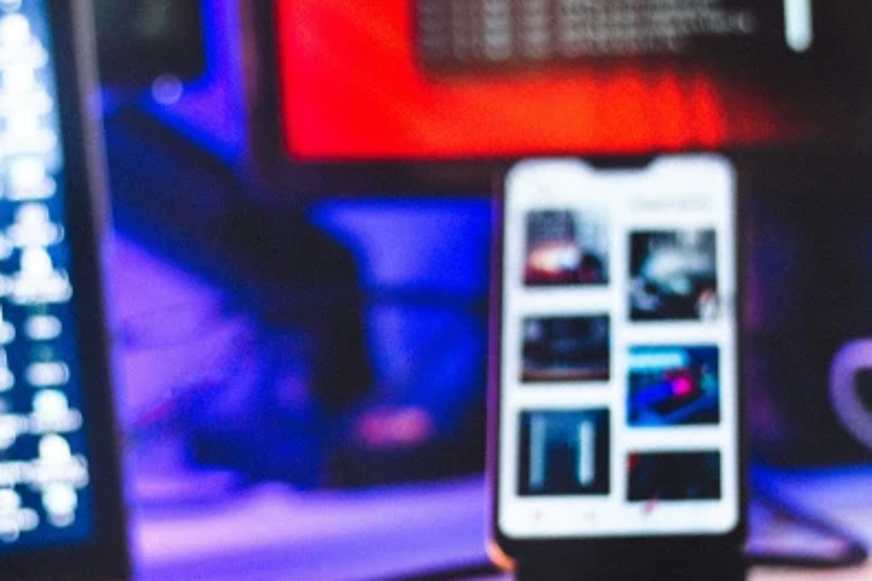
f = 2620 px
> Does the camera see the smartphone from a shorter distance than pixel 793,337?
yes
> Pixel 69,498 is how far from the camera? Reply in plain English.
Pixel 69,498 lies at roughly 37.9 inches from the camera.
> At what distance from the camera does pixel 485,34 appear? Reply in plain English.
From where the picture was taken, pixel 485,34 is about 44.6 inches away.
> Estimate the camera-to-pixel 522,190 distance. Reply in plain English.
Pixel 522,190 has a depth from the camera of 38.8 inches.
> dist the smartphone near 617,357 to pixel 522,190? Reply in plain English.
The distance separating the smartphone near 617,357 and pixel 522,190 is roughly 3.0 inches.
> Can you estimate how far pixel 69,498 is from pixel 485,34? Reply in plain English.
The distance separating pixel 485,34 and pixel 69,498 is roughly 11.9 inches.
